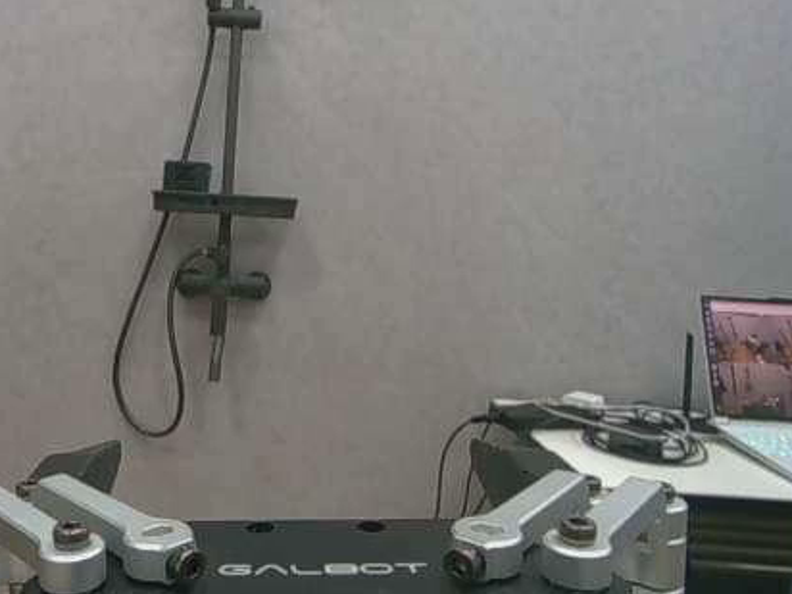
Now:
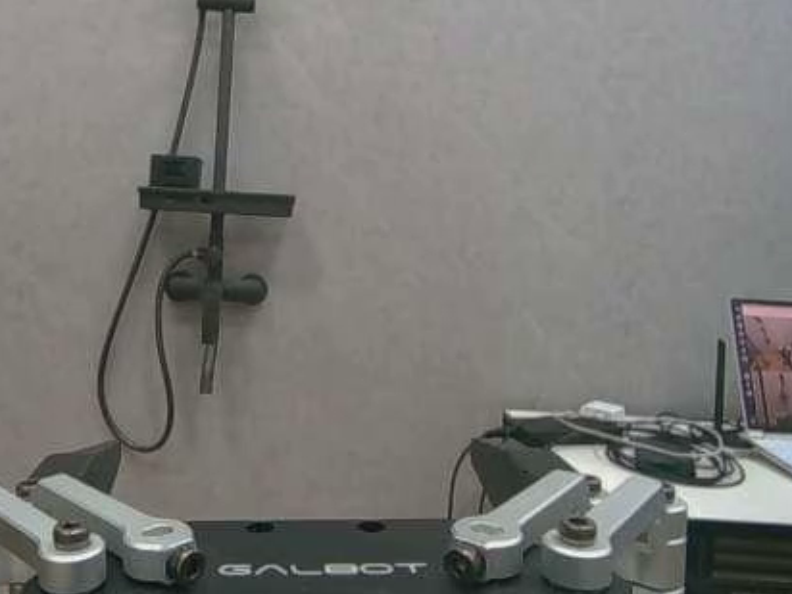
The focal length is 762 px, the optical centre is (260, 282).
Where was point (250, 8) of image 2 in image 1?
[257, 25]
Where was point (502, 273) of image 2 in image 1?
[490, 272]
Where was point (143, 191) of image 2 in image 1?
[157, 194]
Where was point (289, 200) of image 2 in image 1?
[292, 203]
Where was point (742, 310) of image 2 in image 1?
[712, 306]
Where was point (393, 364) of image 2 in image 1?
[388, 356]
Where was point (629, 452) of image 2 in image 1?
[604, 436]
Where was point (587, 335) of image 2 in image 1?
[569, 330]
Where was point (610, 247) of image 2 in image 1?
[591, 247]
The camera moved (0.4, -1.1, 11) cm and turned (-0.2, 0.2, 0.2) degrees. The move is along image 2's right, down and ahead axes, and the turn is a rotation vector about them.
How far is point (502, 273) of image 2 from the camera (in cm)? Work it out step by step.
Match in image 1: (490, 272)
Lens distortion: small
Corrected for the turn = (490, 272) rotated by (0.2, -0.2, -0.2) degrees = (487, 269)
Parallax in x = 487 - 502 = -15 px
Pixels from centre = 487 - 260 = 227 px
Depth = (focal length · move right - pixels from centre · move ahead) / parallax = (762 · 0.4 - 227 · 11) / (-15) = (304.8 - 2497) / (-15) = -2192.2 / (-15) = 146.1 cm
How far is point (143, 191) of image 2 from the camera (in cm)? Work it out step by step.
Match in image 1: (157, 194)
Lens distortion: small
Corrected for the turn = (157, 194) rotated by (0.2, -0.2, -0.2) degrees = (154, 192)
Parallax in x = 154 - 143 = 11 px
Pixels from centre = 154 - 260 = -106 px
Depth = (focal length · move right - pixels from centre · move ahead) / parallax = (762 · 0.4 - (-106) · 11) / 11 = (304.8 - (-1166)) / 11 = 1470.8 / 11 = 133.7 cm
